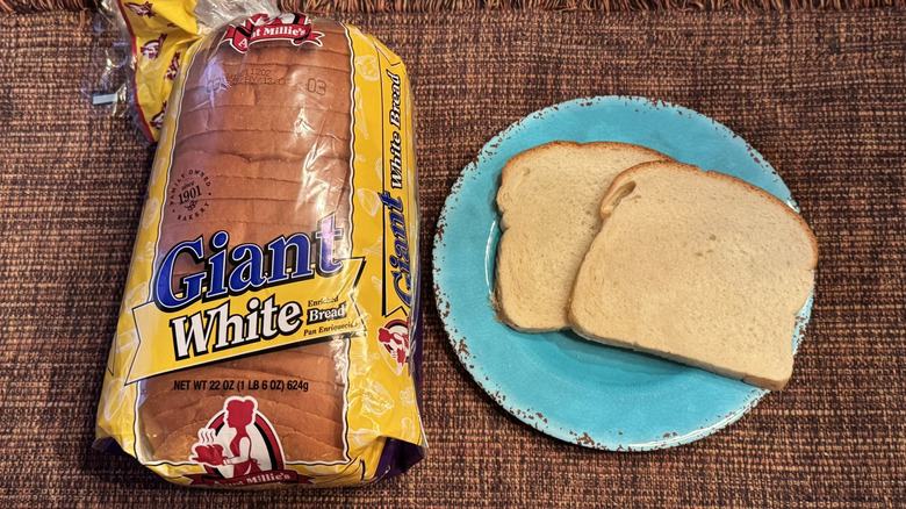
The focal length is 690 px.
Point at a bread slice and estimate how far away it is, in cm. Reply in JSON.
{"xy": [697, 272], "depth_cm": 42.1}
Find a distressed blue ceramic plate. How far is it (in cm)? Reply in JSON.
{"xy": [570, 361], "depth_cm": 42.3}
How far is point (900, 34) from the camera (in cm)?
49.1
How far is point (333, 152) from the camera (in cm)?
37.6
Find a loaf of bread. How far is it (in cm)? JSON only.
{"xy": [275, 265], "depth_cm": 35.0}
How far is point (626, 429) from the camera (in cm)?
40.3
